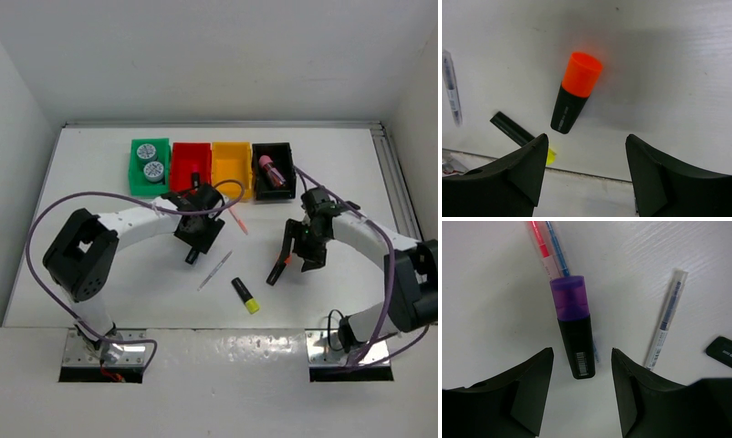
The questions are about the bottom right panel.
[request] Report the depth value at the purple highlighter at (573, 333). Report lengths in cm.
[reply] About 15.1 cm.
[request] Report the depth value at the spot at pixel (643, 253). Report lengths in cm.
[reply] About 14.1 cm.
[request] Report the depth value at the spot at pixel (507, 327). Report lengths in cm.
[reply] About 17.8 cm.
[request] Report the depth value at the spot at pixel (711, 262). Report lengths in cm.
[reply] About 14.3 cm.
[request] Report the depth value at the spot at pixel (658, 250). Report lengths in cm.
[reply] About 13.9 cm.
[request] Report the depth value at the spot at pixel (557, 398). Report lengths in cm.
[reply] About 23.1 cm.
